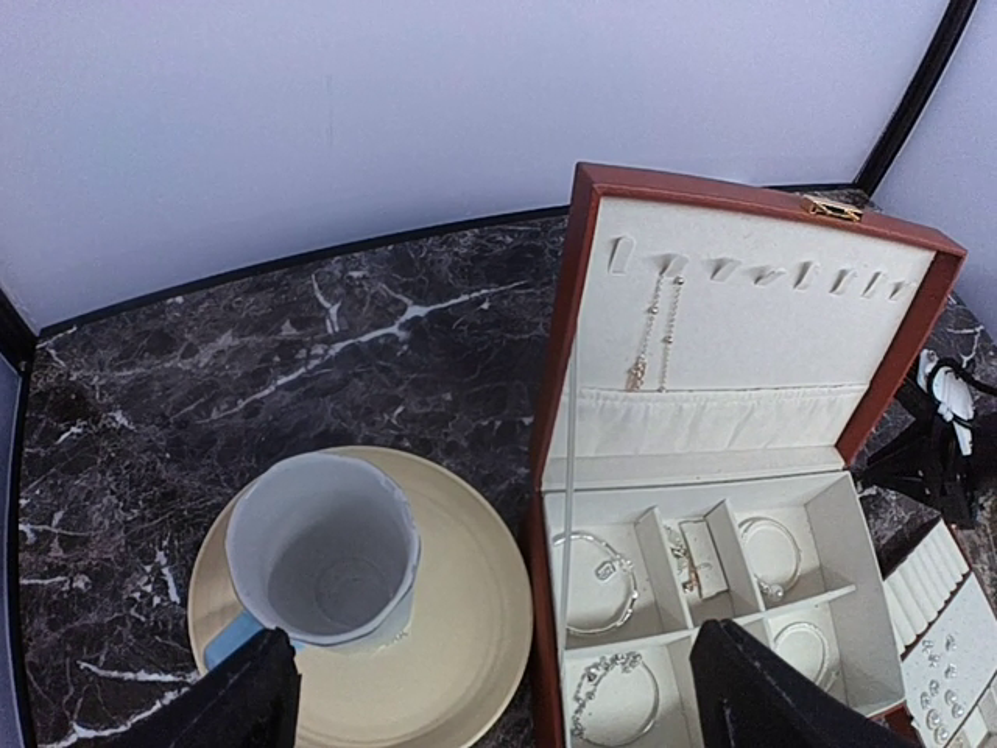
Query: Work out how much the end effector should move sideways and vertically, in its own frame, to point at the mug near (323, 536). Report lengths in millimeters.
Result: left by 89 mm and down by 99 mm
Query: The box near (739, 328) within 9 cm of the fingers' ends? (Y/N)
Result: N
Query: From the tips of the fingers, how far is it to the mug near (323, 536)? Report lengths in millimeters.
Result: 197 mm
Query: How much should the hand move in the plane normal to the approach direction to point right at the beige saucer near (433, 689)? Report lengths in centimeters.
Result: left by 3.2 cm and down by 18.3 cm
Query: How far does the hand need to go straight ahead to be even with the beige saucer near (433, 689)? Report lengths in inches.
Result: 4.3 in
